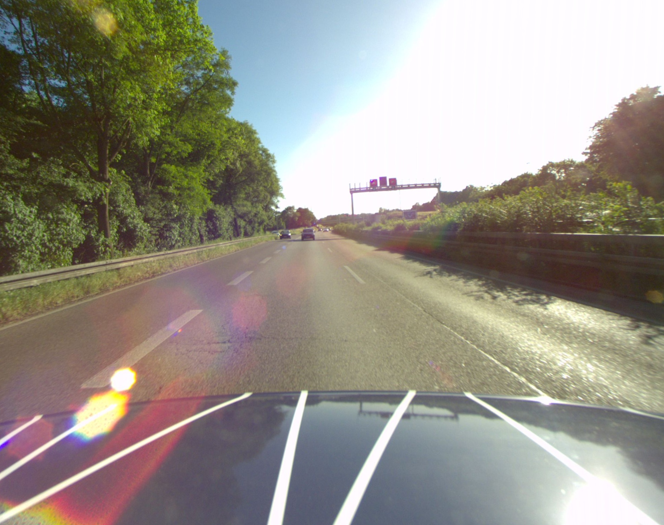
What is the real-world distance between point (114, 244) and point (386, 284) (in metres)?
12.3

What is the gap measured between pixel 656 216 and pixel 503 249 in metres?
3.93

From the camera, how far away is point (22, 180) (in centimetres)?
968

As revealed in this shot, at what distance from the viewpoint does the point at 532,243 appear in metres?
9.74

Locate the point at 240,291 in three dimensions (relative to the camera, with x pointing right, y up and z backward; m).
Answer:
(-2.58, -0.77, -8.76)

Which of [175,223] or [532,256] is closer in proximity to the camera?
[532,256]

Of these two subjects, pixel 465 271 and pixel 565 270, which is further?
pixel 465 271

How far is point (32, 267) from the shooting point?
28.5ft

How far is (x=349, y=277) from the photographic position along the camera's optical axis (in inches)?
426

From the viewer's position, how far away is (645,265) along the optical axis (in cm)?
734

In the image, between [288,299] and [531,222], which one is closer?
[288,299]

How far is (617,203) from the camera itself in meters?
9.16

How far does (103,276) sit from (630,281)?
13.2m

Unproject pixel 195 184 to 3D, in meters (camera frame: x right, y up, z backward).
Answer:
(-9.72, 5.46, -21.19)

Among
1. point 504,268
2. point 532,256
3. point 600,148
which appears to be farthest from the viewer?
point 600,148

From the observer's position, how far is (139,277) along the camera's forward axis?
1016 centimetres

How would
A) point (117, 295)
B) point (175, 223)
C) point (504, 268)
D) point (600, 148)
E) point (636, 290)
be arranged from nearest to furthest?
point (636, 290) → point (117, 295) → point (504, 268) → point (175, 223) → point (600, 148)

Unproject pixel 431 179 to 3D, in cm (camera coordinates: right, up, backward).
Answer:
(1742, 1499, -5756)

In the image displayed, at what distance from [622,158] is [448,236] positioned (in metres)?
41.9

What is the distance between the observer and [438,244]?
15974mm

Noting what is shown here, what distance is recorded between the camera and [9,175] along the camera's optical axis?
874cm

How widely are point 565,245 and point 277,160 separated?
3389 centimetres

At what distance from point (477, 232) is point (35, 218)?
51.2 ft
